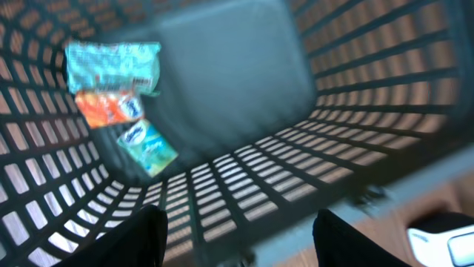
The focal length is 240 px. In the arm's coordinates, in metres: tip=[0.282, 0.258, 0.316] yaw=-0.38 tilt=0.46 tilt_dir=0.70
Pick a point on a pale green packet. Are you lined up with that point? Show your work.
Pale green packet: pixel (142, 141)
Spot straight below the gripper: (194, 145)
Error right in the image ≈ -0.074 m
Error up in the image ≈ 0.008 m
Image right, in the arm's axes = (cos(yaw), sin(yaw)) = (cos(-0.38), sin(-0.38)) = (0.929, -0.371)
Image up, in the arm's axes = (-sin(yaw), cos(yaw)) = (0.371, 0.929)
Move = error right * image right + error up * image up = -0.074 * (0.929, -0.371) + 0.008 * (0.371, 0.929) = (-0.066, 0.035) m
New position = tip + move = (0.282, 0.258) + (-0.066, 0.035) = (0.216, 0.293) m
Distance to move = sqrt((-0.066)^2 + 0.035^2) = 0.075 m
Lined up (within 0.02 m)? 0.075 >= 0.02, so no
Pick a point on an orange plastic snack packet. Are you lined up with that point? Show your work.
Orange plastic snack packet: pixel (107, 107)
Spot straight below the gripper: (194, 145)
Error right in the image ≈ -0.115 m
Error up in the image ≈ 0.053 m
Image right, in the arm's axes = (cos(yaw), sin(yaw)) = (cos(-0.38), sin(-0.38)) = (0.929, -0.371)
Image up, in the arm's axes = (-sin(yaw), cos(yaw)) = (0.371, 0.929)
Move = error right * image right + error up * image up = -0.115 * (0.929, -0.371) + 0.053 * (0.371, 0.929) = (-0.087, 0.092) m
New position = tip + move = (0.282, 0.258) + (-0.087, 0.092) = (0.195, 0.350) m
Distance to move = sqrt((-0.087)^2 + 0.092^2) = 0.127 m
Lined up (within 0.02 m)? 0.127 >= 0.02, so no
